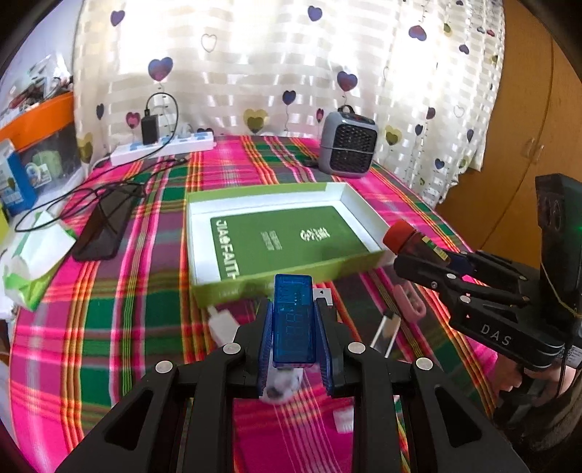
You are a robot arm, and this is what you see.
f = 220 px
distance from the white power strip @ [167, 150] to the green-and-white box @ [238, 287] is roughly 40.5 centimeters
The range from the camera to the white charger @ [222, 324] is 15.1 centimeters.
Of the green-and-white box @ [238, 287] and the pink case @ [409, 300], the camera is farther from the pink case.
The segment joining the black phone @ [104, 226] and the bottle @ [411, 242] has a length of 35.3 centimeters.
